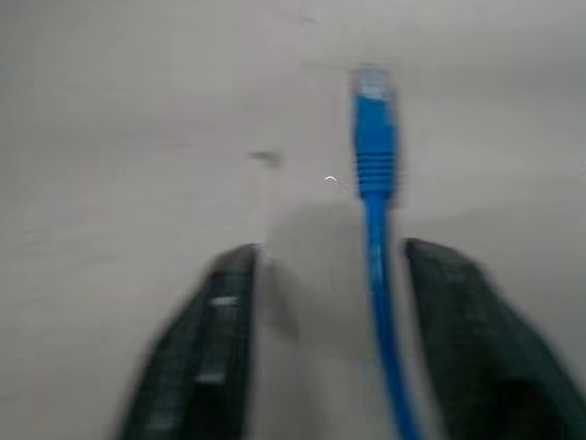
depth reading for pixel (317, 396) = 9.3 cm
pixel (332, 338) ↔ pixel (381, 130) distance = 5.9 cm
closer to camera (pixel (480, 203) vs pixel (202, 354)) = Pixel (202, 354)
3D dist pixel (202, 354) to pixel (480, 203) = 8.0 cm
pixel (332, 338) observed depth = 9.8 cm
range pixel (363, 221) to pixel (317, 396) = 4.4 cm
